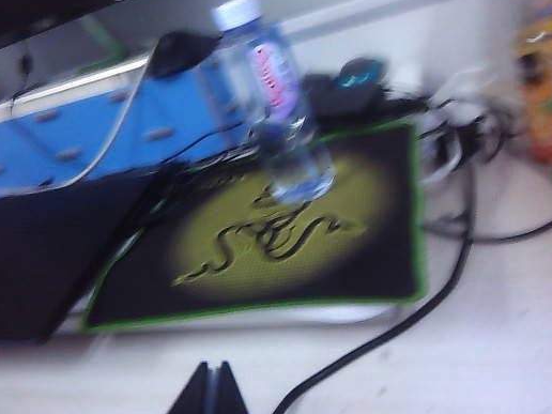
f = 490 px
[request] Fingertips to the white cap at (242, 10): how far? No need to be exact. Say it as you would aloud.
[reply] three hundred thirty millimetres
